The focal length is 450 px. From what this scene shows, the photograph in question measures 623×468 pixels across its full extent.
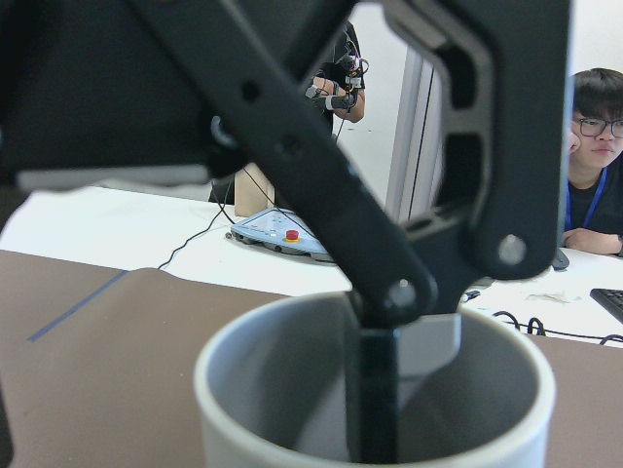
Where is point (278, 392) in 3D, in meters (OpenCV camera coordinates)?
(-0.011, 0.052, 0.145)

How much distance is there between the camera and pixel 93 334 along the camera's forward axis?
0.521m

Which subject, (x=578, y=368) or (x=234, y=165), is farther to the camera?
(x=578, y=368)

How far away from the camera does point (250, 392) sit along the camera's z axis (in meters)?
0.138

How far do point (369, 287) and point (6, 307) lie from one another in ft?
2.014

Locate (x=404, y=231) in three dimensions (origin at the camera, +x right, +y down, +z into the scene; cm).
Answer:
(2.0, 0.0, 9.9)

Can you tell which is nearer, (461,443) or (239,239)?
(461,443)

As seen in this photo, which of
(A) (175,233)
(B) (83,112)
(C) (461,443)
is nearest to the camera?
(B) (83,112)

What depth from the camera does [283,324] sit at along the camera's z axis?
0.145 m

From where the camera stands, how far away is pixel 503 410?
0.409 feet

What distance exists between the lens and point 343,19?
92 mm

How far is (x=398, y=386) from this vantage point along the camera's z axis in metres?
0.107

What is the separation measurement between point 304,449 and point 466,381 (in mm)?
57

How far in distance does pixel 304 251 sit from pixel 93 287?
0.478 metres

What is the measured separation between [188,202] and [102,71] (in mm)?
1317

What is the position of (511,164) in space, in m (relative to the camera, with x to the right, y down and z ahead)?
(0.042, -0.014, 0.094)

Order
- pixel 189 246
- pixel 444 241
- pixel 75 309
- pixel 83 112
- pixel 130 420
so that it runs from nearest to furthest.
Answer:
pixel 83 112, pixel 444 241, pixel 130 420, pixel 75 309, pixel 189 246

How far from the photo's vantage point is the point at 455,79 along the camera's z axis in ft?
0.343

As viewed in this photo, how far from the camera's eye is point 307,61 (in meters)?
0.090

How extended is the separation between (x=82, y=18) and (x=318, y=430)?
0.437 ft

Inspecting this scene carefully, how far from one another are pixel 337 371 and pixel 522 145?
0.310 feet

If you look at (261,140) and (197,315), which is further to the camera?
(197,315)

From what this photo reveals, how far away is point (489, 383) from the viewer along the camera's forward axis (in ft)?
0.426
